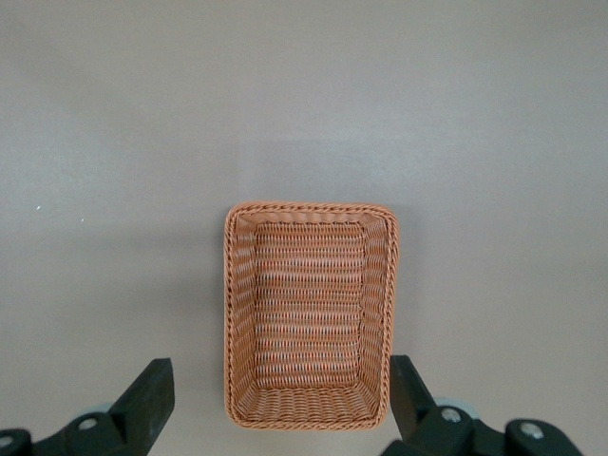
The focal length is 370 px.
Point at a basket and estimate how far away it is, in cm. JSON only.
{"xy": [311, 266], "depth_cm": 58.1}
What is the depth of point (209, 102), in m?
0.55
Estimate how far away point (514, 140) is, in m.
0.56
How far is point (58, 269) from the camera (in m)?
0.58
